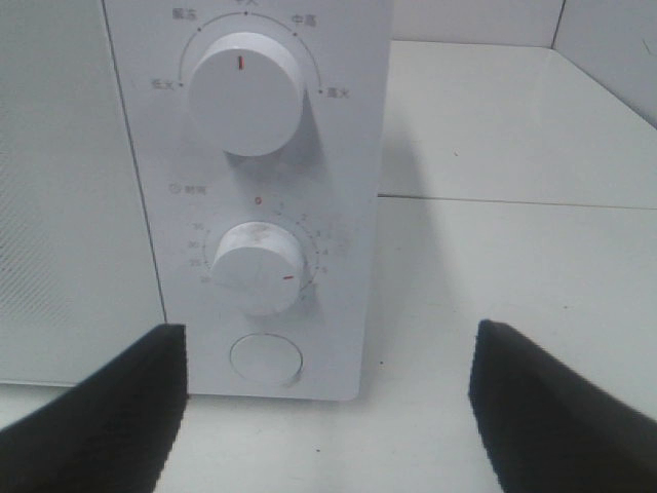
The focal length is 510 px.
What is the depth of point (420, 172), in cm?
53.0
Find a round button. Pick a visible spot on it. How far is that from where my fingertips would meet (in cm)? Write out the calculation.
Where the fingertips would meet: pixel (329, 359), depth ~ 12.0 cm
Round button: pixel (247, 87), depth ~ 16.2 cm
Forward = object depth - fingertip depth = 16.2 - 12.0 = 4.2 cm
Right of the fingertips ~ -2.6 cm
Down from the fingertips ~ -7.5 cm
Total distance = sqrt(forward**2 + right**2 + down**2) = sqrt(4.2**2 + (-2.6)**2 + (-7.5)**2) = 9.0 cm
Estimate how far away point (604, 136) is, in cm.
63.5
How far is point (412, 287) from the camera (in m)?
0.379
